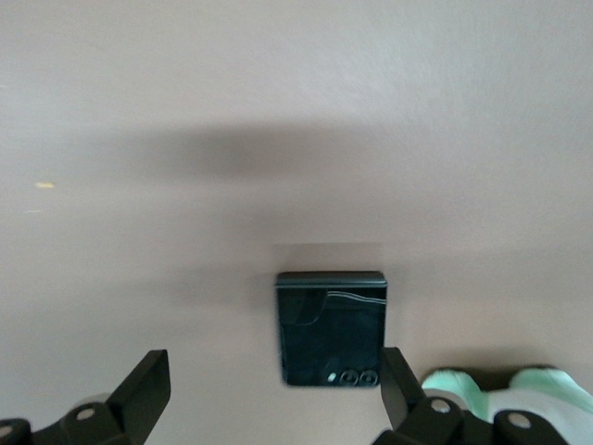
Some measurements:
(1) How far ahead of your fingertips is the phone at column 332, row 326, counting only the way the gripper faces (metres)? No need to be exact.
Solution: 0.07 meters along the approach axis.
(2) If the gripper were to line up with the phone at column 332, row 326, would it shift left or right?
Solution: Going by the photo, right.
